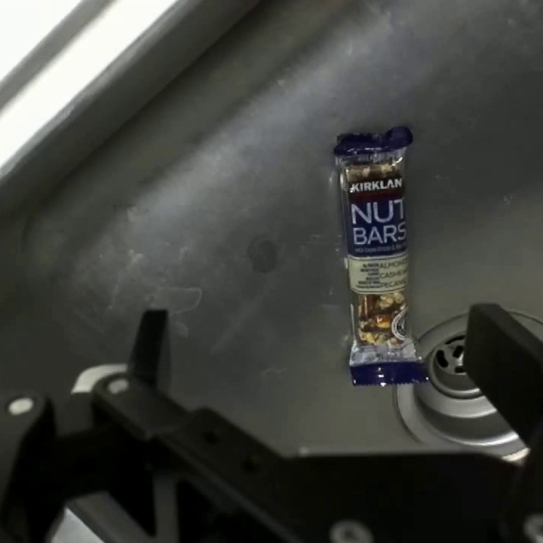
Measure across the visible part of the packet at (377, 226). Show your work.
Actual size ≈ 15.8 cm
Endpoints: (372, 133), (387, 384)
Size in the image = sqrt((387 - 372)^2 + (384 - 133)^2) = 251 px
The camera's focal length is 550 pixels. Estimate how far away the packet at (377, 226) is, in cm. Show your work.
Depth = focal length * actual size / size in the image = 550 * 15.8 / 251 = 34.6 cm
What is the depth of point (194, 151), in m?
0.323
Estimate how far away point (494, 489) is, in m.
0.085
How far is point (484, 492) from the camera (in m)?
0.085
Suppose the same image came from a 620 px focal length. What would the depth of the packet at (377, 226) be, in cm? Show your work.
Depth = focal length * actual size / size in the image = 620 * 15.8 / 251 = 39.0 cm
